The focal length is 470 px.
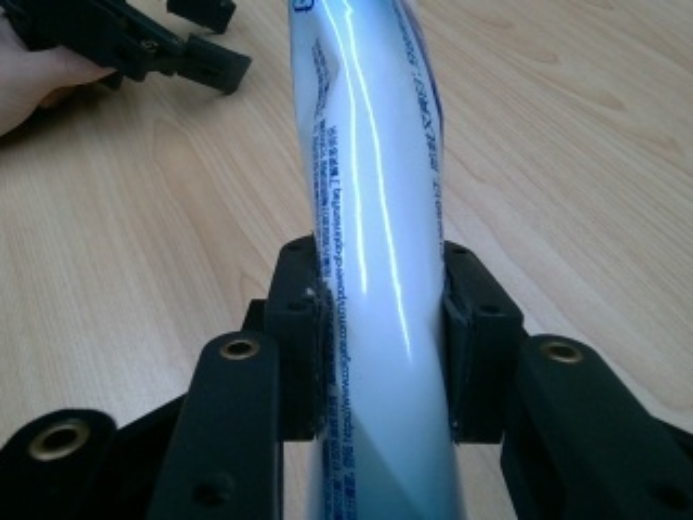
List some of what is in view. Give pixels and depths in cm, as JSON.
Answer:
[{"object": "tube", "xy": [375, 172], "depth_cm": 8.7}]

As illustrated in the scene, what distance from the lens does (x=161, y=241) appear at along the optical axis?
0.779ft

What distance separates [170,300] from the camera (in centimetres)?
22.0

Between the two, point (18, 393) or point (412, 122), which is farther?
point (18, 393)

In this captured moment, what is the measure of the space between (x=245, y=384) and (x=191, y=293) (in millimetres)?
166

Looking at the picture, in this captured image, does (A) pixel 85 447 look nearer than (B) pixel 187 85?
Yes

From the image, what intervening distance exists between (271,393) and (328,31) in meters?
0.069

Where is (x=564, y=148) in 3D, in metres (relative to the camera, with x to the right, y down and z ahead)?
(0.113, -0.058, 0.248)

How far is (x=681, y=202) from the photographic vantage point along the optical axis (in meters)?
0.226

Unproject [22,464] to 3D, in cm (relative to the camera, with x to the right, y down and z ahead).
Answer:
(-3.9, 2.5, 5.5)

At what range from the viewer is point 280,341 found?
3.09 inches

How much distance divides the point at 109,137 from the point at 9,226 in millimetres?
75

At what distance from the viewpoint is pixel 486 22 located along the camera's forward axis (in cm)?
30.5

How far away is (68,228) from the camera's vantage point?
0.246m

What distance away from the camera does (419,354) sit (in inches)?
3.22

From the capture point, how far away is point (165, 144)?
27.2cm

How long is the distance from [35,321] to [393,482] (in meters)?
0.211

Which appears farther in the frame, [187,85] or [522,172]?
[187,85]
